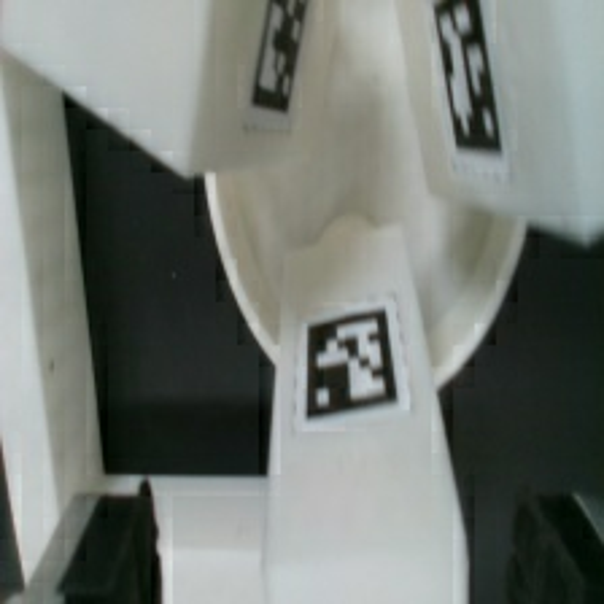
Relative to the camera, the spot at 179,203 sits at a depth of 17.1 cm.
In this image, the depth of the spot at 233,376 is roughly 18.0 cm.
From where the picture was taken, the spot at 319,25 is about 12.3 cm away.
The straight-line distance between the spot at 179,203 and the spot at 319,25 is 7.6 cm.
In camera coordinates, the spot at 408,281 has a depth of 11.2 cm.
Of the spot at 14,373 and the spot at 260,76, nearest the camera position is the spot at 260,76.
